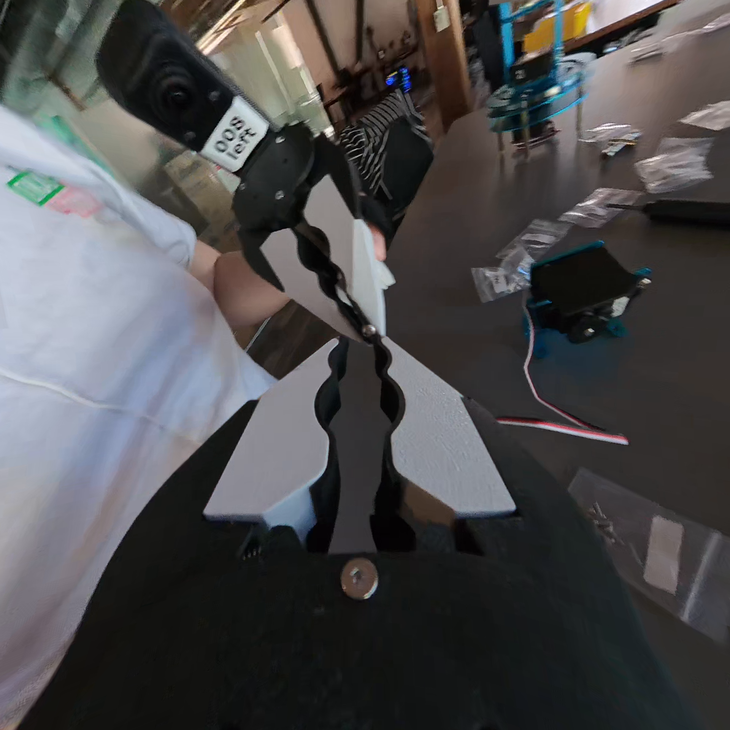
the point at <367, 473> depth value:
0.225 metres
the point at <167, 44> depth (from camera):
0.135 metres
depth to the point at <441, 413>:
0.090 metres
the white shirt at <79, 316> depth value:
0.204 metres
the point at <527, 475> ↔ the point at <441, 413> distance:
0.027 metres
